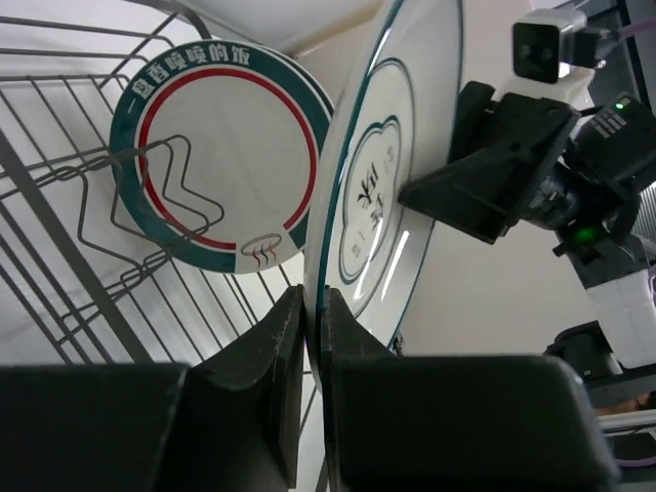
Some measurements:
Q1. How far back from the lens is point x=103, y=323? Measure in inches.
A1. 12.5 inches.

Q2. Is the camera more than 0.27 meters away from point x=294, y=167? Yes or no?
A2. Yes.

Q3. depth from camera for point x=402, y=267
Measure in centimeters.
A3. 26.3 centimeters.

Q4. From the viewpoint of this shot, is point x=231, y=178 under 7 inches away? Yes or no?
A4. No.

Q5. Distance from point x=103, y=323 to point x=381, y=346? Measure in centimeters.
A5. 30.1 centimeters.

